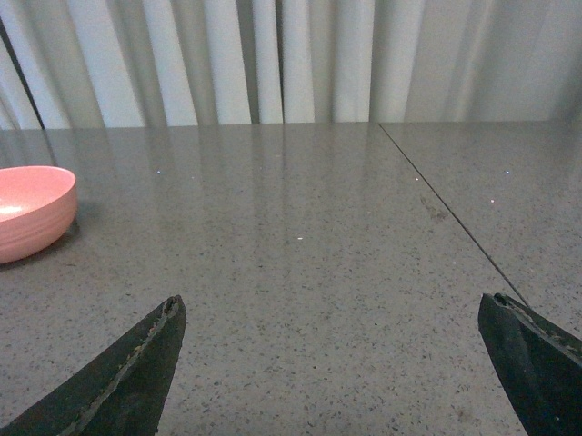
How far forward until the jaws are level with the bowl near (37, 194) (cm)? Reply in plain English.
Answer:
Along where the gripper points, the separation between its tips and the bowl is 27.7 centimetres.
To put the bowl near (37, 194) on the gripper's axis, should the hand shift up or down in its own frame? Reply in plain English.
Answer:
In the gripper frame, the vertical direction toward the bowl near (37, 194) is down.
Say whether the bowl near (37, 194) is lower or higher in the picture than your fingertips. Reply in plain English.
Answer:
The bowl near (37, 194) is higher in the picture.
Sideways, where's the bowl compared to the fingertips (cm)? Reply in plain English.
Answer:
The left/right displacement of the bowl relative to the tool tip is 28.5 centimetres to the left.
